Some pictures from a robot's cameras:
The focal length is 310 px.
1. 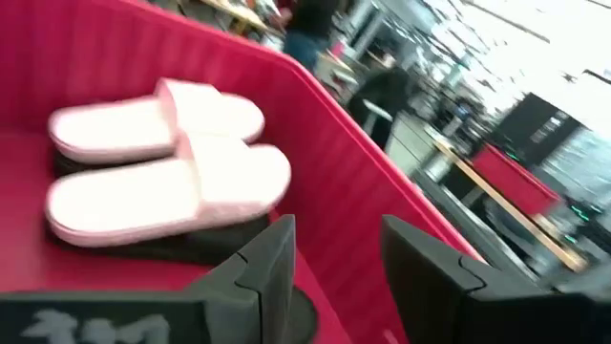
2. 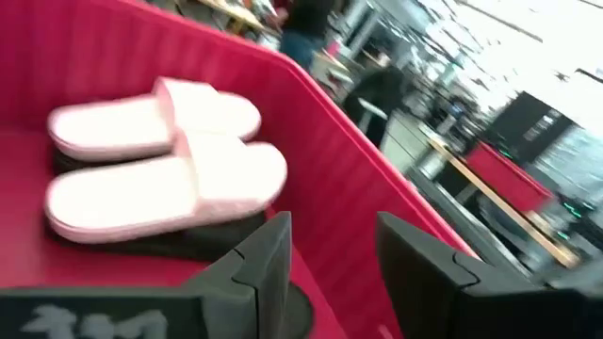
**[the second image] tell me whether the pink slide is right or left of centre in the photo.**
Left

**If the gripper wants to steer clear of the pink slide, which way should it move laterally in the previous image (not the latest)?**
Right

